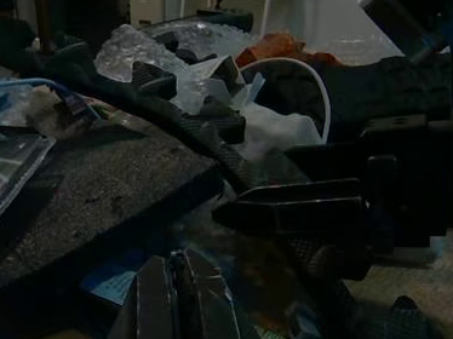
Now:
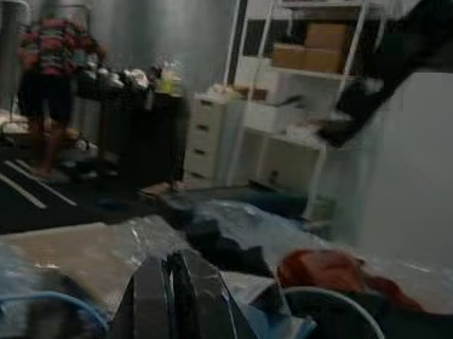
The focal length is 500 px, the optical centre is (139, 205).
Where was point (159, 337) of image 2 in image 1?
on the gripper
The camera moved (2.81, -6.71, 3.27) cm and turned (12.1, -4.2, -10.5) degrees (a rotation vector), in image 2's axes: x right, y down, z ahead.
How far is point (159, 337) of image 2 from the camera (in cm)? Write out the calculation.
In image 1: it moves with the camera, so can't triangulate
Estimated depth ≈ 7.6 cm
